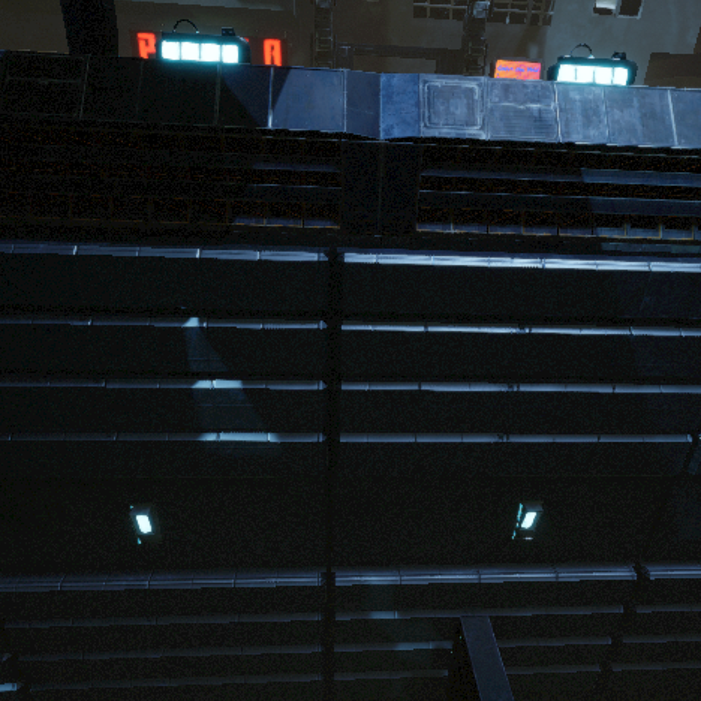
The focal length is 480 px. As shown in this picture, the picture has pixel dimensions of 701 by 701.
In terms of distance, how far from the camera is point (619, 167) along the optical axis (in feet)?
21.0

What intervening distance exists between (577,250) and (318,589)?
723 centimetres

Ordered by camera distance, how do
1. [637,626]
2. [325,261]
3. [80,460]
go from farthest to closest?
[637,626] > [80,460] > [325,261]

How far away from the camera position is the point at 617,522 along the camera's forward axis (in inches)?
339

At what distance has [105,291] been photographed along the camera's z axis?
6301 millimetres

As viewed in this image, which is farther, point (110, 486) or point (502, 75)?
point (502, 75)

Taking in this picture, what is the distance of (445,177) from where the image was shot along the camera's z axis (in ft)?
21.1

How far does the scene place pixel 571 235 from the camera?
6.55 metres

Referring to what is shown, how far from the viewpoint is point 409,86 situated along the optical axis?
6.27 meters

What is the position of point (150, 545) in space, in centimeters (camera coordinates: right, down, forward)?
(-348, 341, 851)

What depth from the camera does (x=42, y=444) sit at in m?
7.28

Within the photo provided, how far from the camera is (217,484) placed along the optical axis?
797cm

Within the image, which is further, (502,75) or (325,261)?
(502,75)

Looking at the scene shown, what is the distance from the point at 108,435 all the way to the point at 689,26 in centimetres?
2129

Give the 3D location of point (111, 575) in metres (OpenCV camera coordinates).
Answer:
(-4.28, 4.05, 8.79)

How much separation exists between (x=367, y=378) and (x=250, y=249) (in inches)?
97.9

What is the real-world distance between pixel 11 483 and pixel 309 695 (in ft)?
23.8

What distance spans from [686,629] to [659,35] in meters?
18.0

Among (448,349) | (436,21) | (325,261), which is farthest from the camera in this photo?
(436,21)

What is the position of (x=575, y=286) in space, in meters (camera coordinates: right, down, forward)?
(3.08, -0.87, 6.43)

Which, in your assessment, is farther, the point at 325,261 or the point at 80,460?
the point at 80,460

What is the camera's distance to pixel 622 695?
432 inches

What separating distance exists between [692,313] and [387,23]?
14123mm
